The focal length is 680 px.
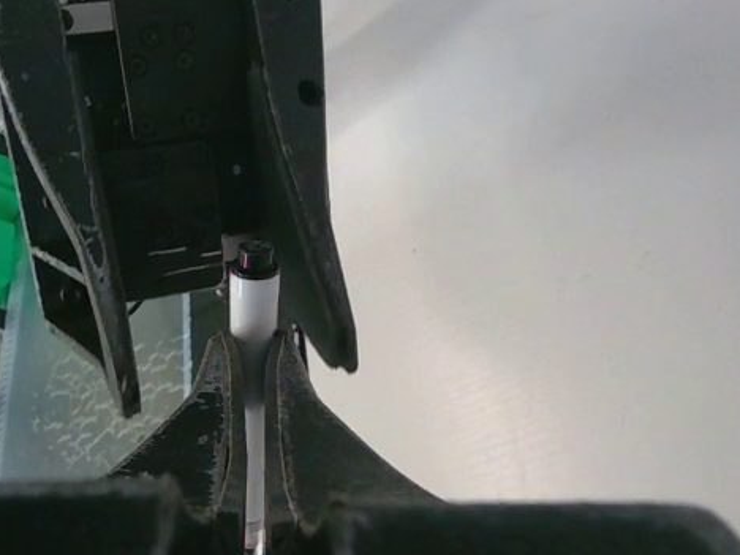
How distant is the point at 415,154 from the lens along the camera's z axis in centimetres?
49.4

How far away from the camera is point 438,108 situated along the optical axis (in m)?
0.49

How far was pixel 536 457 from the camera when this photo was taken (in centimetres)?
36.6

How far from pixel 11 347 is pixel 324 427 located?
84.4cm

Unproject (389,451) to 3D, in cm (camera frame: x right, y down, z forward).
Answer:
(1.0, 10.6, 42.0)

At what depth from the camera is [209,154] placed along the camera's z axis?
0.21m

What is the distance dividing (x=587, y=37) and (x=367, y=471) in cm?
41.6

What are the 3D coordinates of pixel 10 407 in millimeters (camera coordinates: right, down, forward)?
(-425, 154, 752)

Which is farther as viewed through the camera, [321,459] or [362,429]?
[362,429]

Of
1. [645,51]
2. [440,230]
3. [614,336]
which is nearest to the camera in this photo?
[614,336]

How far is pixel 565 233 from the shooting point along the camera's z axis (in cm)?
40.2

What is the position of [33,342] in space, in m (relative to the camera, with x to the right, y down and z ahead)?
(-0.404, 0.078, 0.769)

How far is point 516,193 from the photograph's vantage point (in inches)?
16.94

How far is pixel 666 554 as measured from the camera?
0.116ft

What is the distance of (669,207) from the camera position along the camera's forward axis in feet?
1.22

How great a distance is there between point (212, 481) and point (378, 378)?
374 mm

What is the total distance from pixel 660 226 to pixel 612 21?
14.0 centimetres

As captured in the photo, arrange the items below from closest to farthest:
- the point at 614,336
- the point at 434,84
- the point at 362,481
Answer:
the point at 362,481
the point at 614,336
the point at 434,84

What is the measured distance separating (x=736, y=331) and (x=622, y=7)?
0.685 ft

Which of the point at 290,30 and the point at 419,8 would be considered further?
the point at 419,8

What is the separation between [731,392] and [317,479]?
29.8 cm

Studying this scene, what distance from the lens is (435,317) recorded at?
43.4 centimetres
